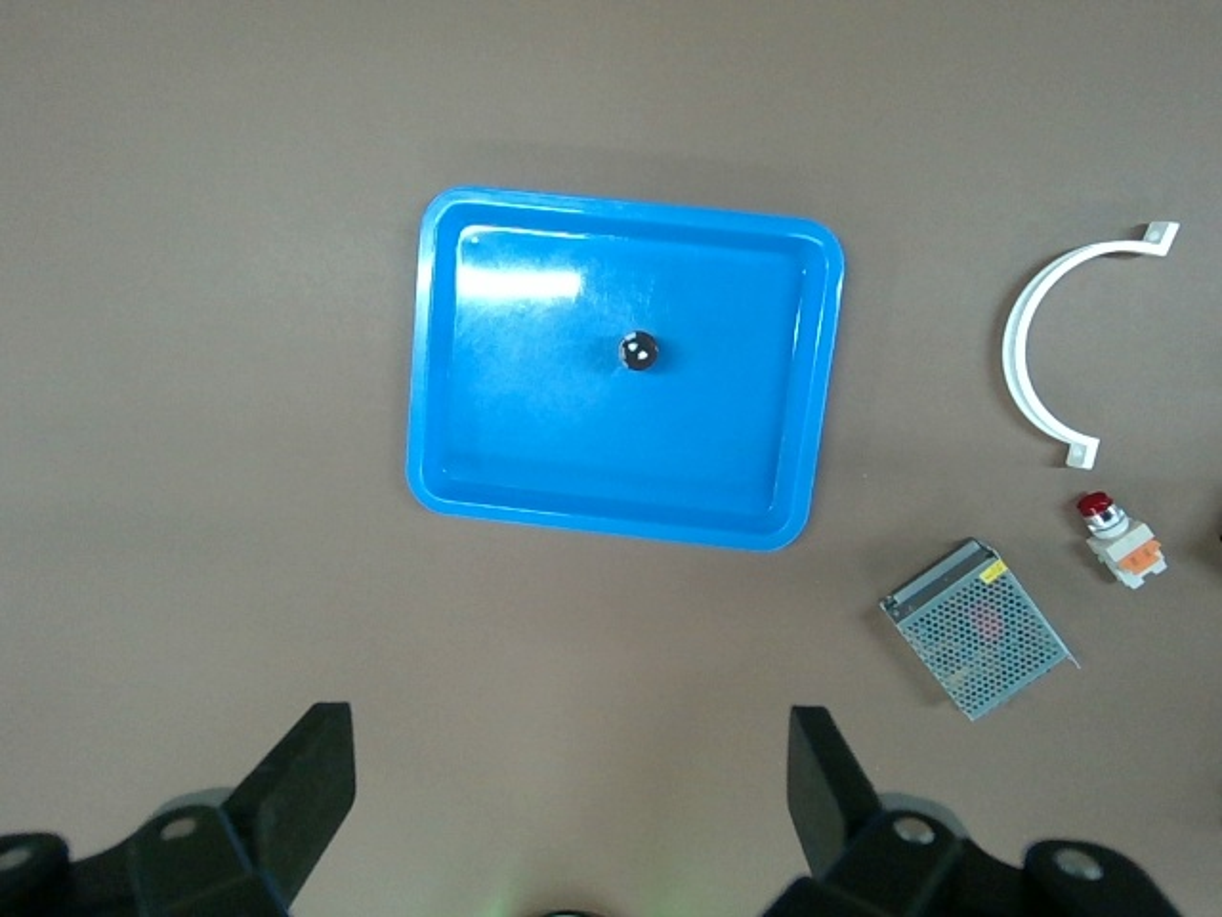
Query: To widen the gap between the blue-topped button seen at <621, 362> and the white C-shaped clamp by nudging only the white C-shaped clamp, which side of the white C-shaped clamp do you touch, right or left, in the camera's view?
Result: left
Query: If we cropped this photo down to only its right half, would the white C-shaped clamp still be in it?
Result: yes
